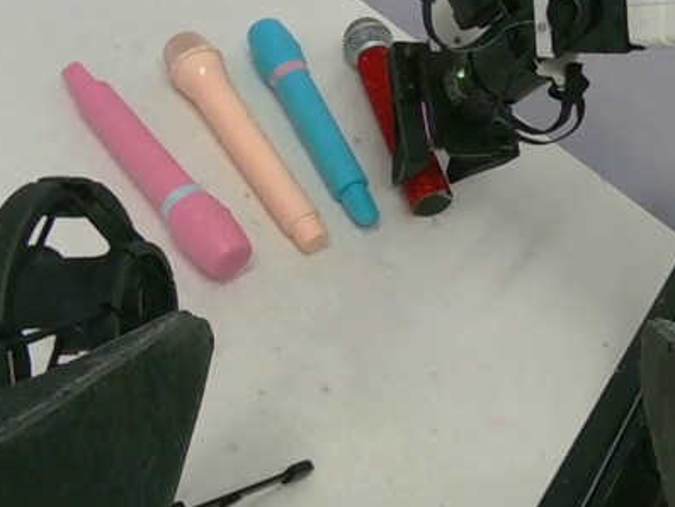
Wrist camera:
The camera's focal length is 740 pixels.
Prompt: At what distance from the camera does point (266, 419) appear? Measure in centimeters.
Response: 52.8 cm

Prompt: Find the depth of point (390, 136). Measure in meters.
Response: 0.693 m

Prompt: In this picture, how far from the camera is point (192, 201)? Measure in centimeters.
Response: 57.3 cm

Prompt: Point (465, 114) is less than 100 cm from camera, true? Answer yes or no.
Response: yes

